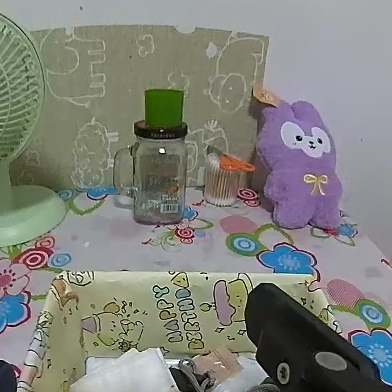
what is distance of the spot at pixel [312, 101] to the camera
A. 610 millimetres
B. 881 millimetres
A.
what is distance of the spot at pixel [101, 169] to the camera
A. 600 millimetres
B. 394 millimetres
A.
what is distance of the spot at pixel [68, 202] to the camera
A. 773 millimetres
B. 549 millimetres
B.
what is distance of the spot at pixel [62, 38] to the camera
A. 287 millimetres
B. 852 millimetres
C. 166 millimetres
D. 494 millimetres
D.
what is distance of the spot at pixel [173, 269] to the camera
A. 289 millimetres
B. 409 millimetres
B.
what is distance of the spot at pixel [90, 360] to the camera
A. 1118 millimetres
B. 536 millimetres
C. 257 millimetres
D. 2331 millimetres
C.
